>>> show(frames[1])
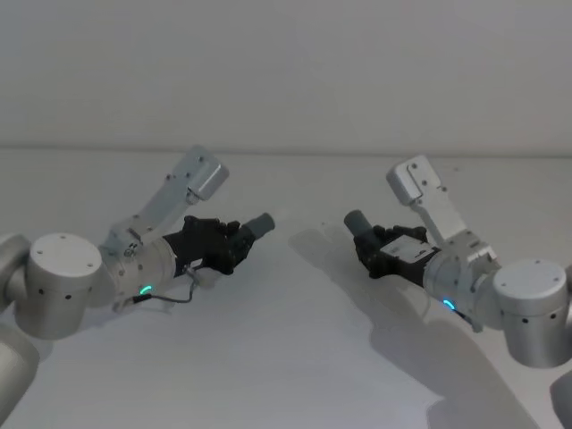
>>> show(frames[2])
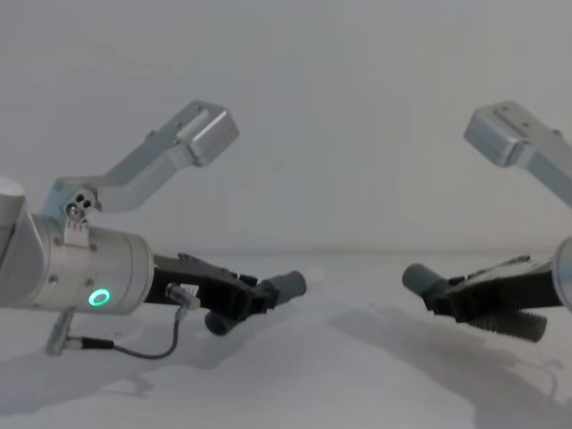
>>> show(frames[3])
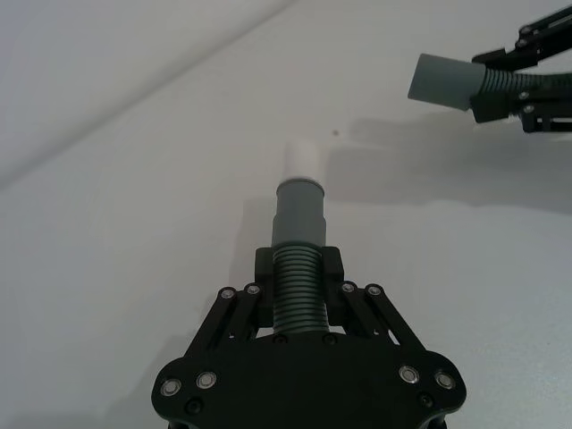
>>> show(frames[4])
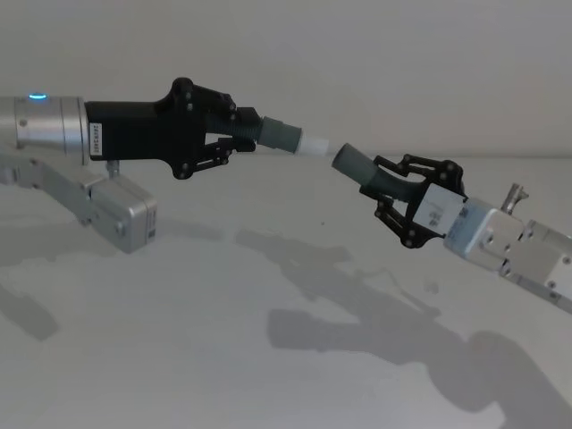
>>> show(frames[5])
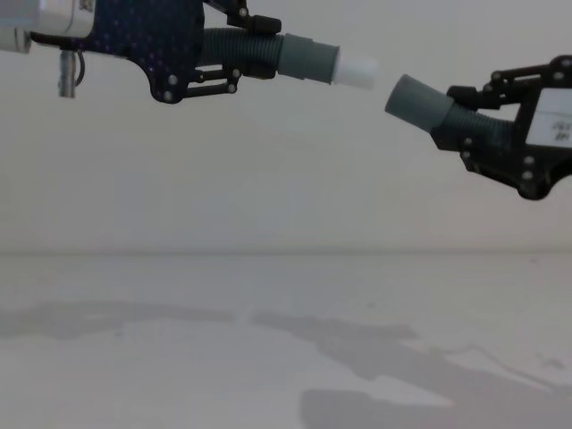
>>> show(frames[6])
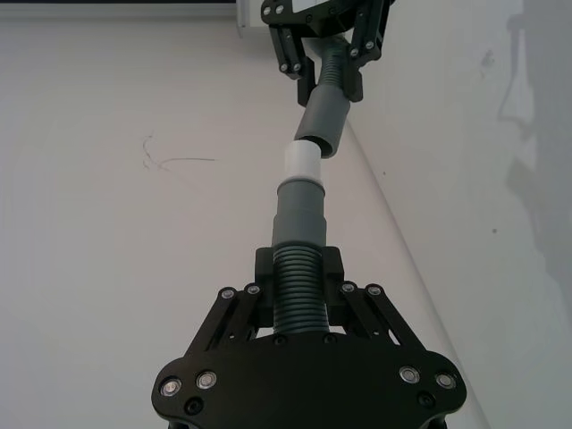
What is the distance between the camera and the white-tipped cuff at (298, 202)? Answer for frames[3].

Approximately 17.6 centimeters.

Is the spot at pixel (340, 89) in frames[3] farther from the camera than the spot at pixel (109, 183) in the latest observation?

No.

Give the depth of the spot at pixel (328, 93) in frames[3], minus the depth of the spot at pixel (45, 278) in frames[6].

-23.5 centimeters.

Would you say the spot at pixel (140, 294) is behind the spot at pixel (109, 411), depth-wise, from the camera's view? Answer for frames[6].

Yes.

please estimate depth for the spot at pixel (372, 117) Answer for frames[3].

Approximately 24.5 centimeters.

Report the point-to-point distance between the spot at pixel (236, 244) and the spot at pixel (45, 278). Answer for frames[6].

Approximately 27.2 centimeters.

